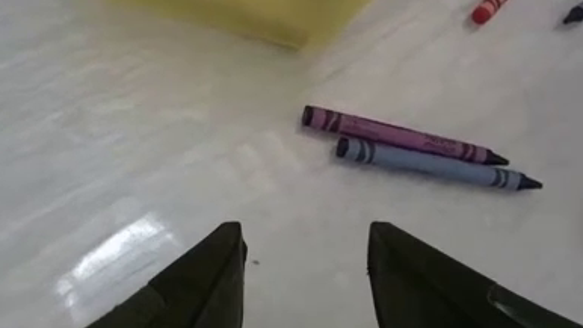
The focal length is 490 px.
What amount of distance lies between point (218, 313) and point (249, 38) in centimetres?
15.3

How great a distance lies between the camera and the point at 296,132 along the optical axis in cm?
19.8

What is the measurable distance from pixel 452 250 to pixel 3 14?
0.653ft

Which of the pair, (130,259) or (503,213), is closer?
(130,259)

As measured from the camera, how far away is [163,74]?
0.19m

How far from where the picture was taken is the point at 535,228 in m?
0.21

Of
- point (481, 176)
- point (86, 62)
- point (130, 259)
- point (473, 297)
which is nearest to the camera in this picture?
point (473, 297)

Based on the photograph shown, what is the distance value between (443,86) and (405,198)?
6.0 cm

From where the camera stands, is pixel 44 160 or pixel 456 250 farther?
pixel 456 250

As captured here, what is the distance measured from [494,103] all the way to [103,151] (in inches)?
6.87

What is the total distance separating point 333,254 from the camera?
0.606 feet

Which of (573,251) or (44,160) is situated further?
(573,251)

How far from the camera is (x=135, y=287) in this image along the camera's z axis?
0.16 m

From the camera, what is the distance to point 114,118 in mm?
179

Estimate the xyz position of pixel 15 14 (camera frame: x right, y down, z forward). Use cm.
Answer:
(-10.7, -5.8, 18.3)

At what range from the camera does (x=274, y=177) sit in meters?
0.19

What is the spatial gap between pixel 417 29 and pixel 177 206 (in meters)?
0.14

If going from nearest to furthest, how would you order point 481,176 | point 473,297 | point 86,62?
point 473,297
point 86,62
point 481,176

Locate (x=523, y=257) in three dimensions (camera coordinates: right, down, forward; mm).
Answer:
(95, 39, 208)

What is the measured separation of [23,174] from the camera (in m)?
0.16

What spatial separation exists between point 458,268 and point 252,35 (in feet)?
0.50

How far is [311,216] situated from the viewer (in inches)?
7.38

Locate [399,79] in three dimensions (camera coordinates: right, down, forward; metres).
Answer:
(0.048, -0.038, 0.223)
